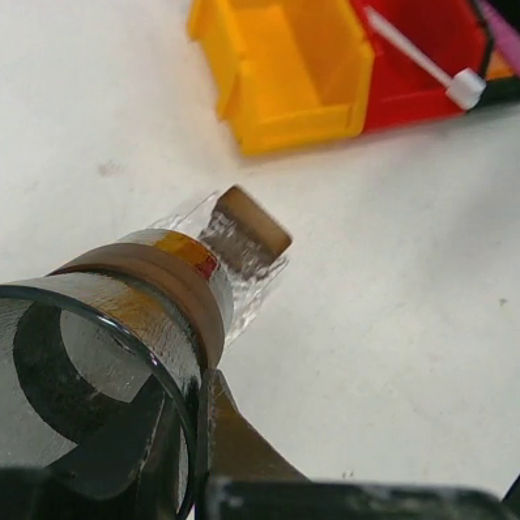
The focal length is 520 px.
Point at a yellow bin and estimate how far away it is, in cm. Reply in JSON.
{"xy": [292, 62], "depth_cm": 50.4}
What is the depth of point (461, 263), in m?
0.490
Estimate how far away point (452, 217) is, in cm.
50.1
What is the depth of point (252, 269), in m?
0.391
